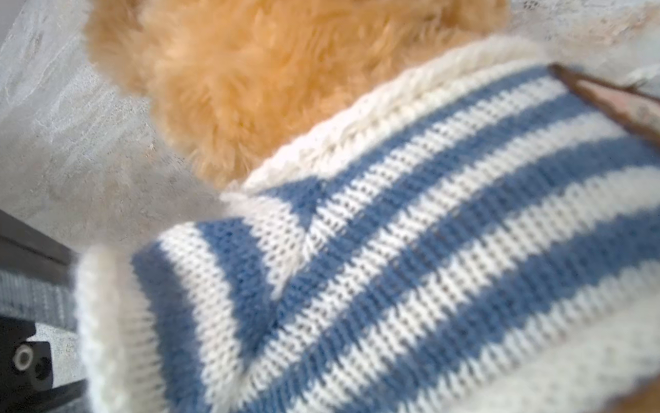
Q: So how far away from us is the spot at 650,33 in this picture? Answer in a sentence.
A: The spot at 650,33 sits 156mm from the camera.
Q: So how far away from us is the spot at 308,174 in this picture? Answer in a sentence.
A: The spot at 308,174 sits 67mm from the camera.
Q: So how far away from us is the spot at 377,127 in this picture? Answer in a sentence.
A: The spot at 377,127 sits 67mm from the camera.
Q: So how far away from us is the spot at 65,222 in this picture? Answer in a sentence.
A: The spot at 65,222 sits 273mm from the camera.
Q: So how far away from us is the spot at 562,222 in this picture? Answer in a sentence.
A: The spot at 562,222 sits 50mm from the camera.
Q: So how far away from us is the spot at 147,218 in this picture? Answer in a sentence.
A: The spot at 147,218 sits 239mm from the camera.
